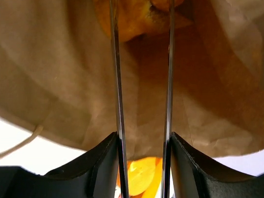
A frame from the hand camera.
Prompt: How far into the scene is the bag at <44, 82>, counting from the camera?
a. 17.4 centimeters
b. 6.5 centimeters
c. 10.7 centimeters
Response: a

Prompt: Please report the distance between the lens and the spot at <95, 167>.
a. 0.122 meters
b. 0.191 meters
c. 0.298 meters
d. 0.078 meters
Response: d

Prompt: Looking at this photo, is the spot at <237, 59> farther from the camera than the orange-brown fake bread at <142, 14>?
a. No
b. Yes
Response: a

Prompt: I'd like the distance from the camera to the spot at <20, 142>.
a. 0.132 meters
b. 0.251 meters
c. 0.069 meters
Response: b

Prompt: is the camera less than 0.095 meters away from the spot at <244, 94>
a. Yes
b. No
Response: b

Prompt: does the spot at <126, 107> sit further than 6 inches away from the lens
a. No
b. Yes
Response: b

